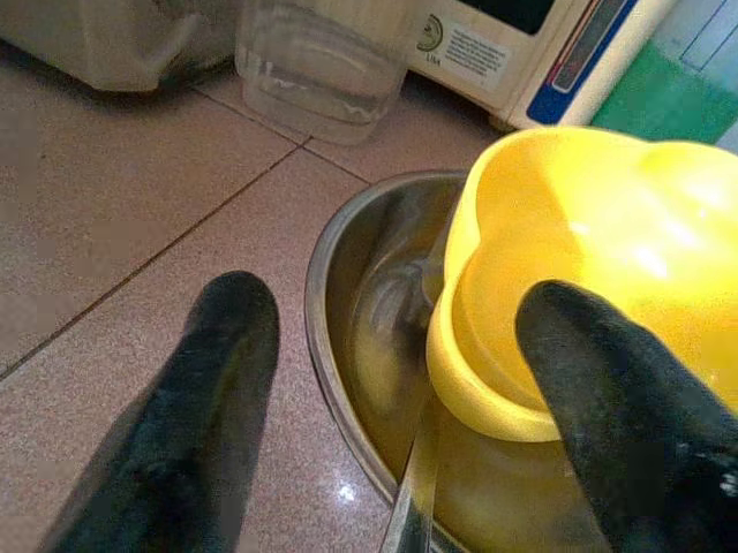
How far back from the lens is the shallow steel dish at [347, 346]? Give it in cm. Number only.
14.9
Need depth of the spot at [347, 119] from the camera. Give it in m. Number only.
0.245
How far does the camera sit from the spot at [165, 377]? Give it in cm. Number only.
6.8
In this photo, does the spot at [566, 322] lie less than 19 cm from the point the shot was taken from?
Yes.
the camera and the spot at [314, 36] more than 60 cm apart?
No.
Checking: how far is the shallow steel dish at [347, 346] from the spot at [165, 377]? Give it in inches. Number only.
3.3
